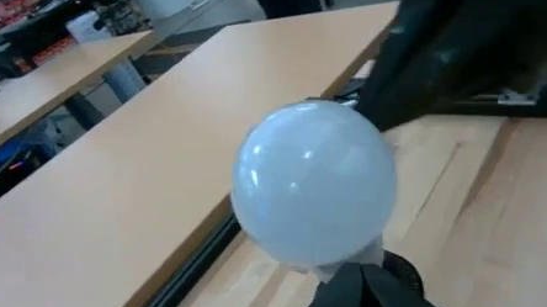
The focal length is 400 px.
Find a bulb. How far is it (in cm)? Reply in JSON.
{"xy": [313, 169], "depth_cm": 12.2}
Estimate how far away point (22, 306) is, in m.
0.645
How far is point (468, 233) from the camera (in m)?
0.454
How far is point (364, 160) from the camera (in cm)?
12.7
